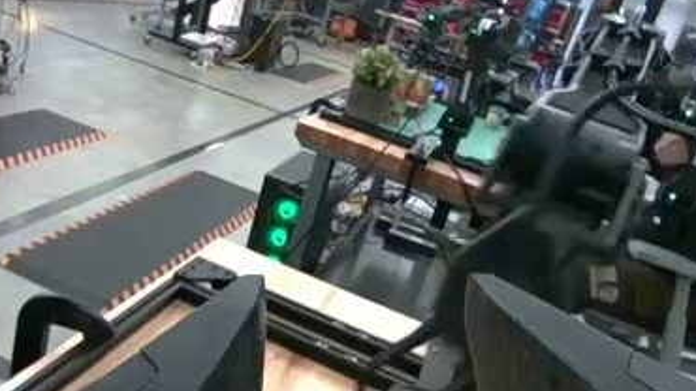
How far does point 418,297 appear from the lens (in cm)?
244.9

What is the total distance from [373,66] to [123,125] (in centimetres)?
241.0

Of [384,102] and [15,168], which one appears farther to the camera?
[15,168]

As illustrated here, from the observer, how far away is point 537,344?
0.08 meters

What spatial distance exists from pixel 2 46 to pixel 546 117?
430.2cm

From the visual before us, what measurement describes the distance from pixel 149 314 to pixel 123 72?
462.7cm

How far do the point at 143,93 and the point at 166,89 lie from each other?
0.30 metres

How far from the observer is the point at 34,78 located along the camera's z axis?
13.616 feet

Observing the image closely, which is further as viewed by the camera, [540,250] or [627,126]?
[627,126]

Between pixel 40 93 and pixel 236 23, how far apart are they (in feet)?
7.29

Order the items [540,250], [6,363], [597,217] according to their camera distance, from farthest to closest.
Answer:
[6,363], [597,217], [540,250]

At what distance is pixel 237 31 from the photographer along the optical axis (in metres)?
5.66

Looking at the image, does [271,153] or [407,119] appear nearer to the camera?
[407,119]

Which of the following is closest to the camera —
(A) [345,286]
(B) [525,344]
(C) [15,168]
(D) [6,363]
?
(B) [525,344]

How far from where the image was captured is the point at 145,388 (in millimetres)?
64

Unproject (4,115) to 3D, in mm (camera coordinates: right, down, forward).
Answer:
(-1983, -462, 3403)

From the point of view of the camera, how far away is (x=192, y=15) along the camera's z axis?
222.41 inches

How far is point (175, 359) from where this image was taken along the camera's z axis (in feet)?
0.23

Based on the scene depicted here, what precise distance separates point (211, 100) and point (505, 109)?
299.5 centimetres

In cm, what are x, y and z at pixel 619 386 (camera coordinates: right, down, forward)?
(3.0, 2.1, 6.8)

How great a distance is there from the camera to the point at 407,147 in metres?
1.80

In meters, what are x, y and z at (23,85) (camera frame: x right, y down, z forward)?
(-2.182, -0.740, 3.969)

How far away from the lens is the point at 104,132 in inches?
142.24
